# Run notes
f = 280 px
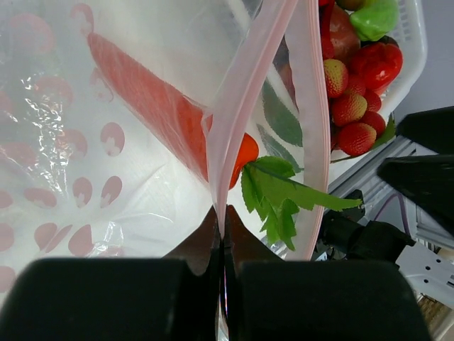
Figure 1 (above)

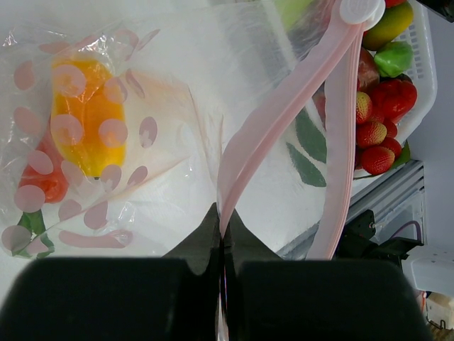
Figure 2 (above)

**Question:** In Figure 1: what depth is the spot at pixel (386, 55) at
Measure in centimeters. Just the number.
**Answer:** 34.3

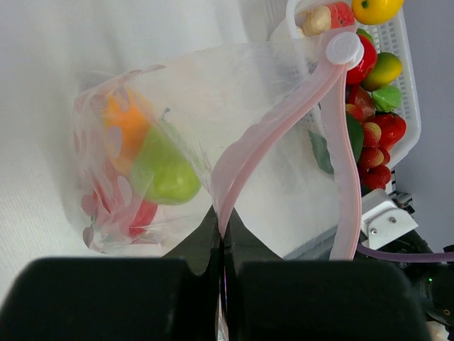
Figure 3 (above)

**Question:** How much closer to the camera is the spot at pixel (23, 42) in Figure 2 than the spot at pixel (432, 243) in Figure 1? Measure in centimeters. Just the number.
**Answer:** 45.5

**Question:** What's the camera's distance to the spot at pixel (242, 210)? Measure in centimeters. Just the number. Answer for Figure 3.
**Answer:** 50.5

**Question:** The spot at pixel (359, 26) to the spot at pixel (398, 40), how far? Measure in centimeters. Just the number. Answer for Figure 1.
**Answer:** 13.2

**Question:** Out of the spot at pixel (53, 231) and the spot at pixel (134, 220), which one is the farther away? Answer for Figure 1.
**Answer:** spot at pixel (134, 220)

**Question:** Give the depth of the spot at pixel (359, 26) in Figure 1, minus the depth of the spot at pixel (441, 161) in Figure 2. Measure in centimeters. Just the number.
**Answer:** -33.6

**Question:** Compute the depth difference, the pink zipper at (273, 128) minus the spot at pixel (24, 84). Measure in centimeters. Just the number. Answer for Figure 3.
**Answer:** -20.6

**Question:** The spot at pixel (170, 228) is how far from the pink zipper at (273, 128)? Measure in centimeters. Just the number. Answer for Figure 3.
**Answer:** 31.1

